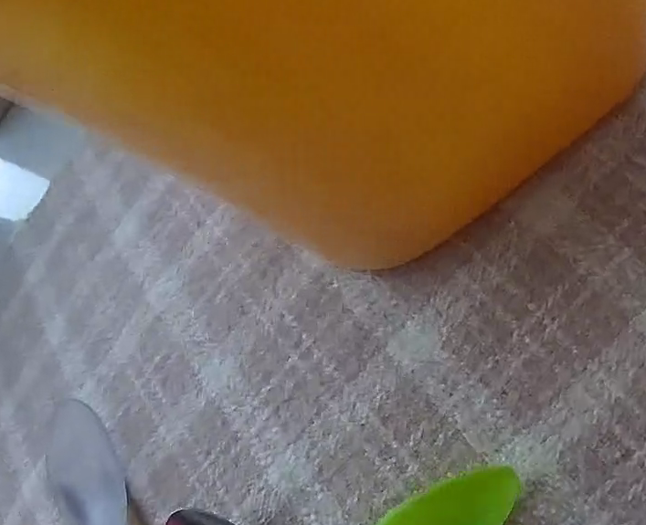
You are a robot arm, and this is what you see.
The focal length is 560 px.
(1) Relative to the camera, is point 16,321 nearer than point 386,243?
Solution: no
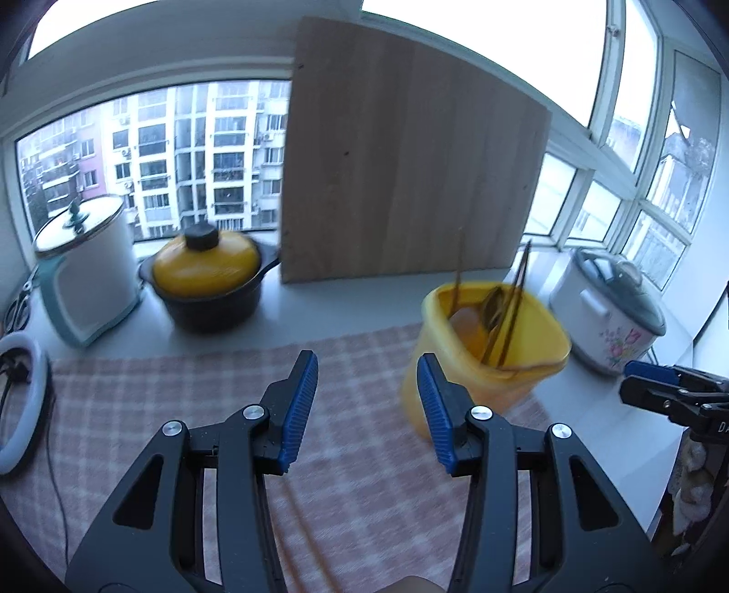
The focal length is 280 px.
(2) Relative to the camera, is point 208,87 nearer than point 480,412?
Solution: no
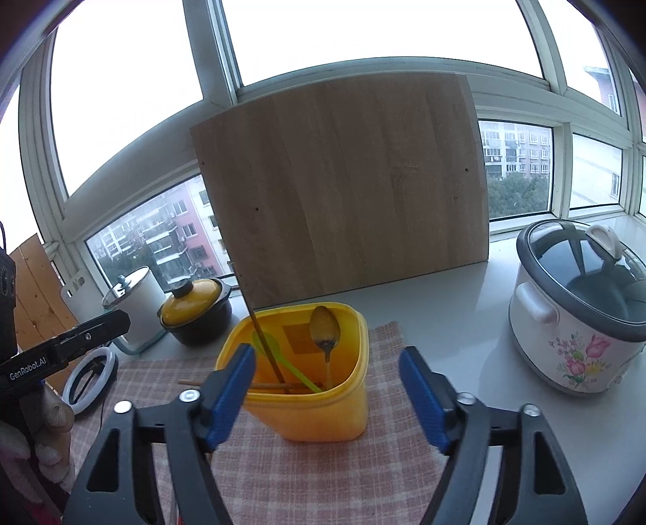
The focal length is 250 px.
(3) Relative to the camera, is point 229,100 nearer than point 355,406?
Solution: no
